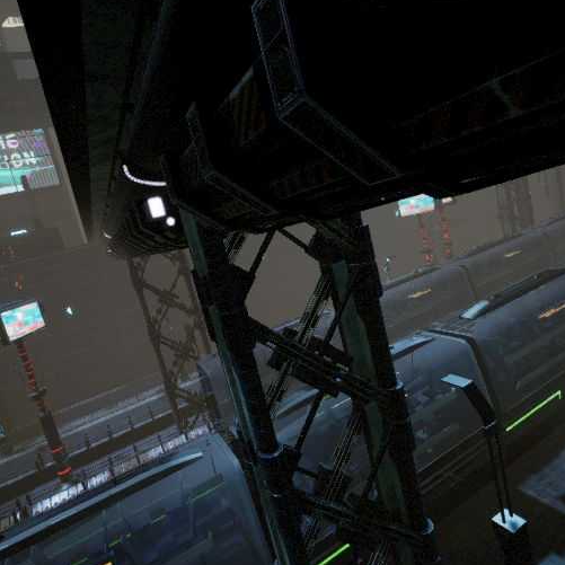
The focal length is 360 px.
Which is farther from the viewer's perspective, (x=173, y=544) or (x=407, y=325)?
(x=407, y=325)

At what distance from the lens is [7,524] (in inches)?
577

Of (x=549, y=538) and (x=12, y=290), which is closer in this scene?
(x=549, y=538)

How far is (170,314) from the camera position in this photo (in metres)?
31.1

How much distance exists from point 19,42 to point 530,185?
95656mm

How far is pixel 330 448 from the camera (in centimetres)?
1038

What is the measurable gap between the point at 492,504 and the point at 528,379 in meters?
4.40

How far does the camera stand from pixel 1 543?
7035 millimetres

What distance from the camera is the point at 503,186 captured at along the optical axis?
31147 mm

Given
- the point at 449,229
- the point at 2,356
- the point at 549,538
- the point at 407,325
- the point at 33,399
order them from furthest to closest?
the point at 449,229
the point at 2,356
the point at 407,325
the point at 33,399
the point at 549,538

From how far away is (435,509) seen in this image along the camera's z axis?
11487mm

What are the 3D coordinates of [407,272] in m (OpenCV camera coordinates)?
(14.69, -1.30, 44.62)

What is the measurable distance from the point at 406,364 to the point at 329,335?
317 inches

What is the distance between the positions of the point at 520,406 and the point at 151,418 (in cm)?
1934

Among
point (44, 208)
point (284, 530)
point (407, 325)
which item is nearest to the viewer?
point (284, 530)

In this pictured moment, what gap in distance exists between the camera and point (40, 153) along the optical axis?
34.2 m

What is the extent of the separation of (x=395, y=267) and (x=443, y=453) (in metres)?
34.0

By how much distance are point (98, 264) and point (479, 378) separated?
88.3 feet

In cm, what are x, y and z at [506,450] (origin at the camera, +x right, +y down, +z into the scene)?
(741, 559, 1296)

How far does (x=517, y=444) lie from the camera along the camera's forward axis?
1325 centimetres

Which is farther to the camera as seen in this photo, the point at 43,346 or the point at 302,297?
the point at 302,297

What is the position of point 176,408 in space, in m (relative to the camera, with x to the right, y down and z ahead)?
(-5.62, 6.57, 18.62)

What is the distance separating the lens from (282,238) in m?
36.3
